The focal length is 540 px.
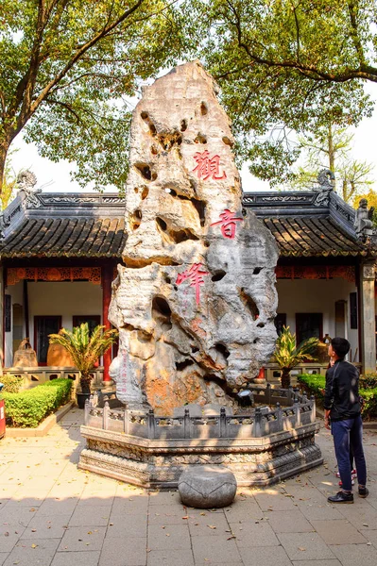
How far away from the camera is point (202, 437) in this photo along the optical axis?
6.58 meters

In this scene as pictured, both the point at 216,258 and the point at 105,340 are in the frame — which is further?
the point at 105,340

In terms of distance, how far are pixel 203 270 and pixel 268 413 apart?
229 cm

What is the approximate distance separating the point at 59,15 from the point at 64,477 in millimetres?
9590

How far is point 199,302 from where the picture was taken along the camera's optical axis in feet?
25.8

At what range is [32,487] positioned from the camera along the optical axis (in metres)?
6.53

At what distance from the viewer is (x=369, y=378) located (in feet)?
38.8

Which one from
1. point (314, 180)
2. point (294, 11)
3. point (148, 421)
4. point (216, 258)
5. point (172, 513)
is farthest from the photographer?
point (314, 180)

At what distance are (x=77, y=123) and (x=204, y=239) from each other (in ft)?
25.1

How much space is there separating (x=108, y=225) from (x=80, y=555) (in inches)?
462

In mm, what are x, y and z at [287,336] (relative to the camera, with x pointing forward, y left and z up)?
(12594, -2318, -1247)

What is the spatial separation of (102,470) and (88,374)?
5543 mm

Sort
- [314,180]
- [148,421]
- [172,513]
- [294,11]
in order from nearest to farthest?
[172,513], [148,421], [294,11], [314,180]

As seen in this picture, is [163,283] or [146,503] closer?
[146,503]

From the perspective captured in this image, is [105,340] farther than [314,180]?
No

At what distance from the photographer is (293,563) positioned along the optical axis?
441cm

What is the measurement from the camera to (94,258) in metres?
13.8

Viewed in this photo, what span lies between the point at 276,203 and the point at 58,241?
6765 mm

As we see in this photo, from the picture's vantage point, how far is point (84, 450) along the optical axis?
24.1ft

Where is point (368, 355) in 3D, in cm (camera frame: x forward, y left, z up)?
(1348, -449, -181)

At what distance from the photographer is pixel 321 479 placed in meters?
6.72

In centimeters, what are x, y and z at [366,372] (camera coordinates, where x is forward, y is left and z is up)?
(1341, -442, -222)

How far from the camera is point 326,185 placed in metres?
16.5
